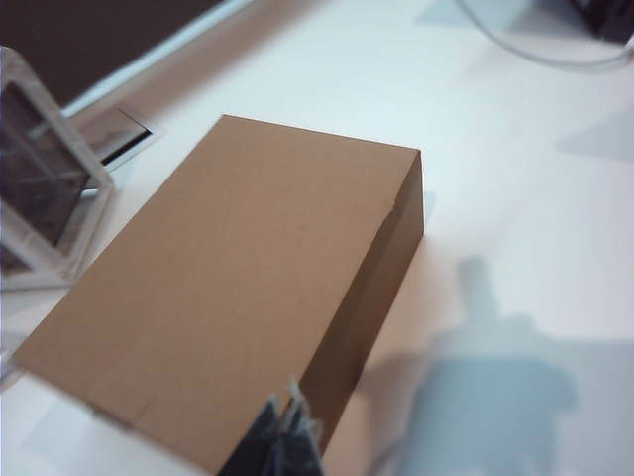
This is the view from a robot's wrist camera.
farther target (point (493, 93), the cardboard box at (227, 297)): point (493, 93)
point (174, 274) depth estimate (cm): 27.2
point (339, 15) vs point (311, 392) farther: point (339, 15)
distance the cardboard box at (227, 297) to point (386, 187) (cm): 11.9
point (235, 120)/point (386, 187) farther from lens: point (235, 120)
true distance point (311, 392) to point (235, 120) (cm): 22.2
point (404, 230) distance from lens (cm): 31.5
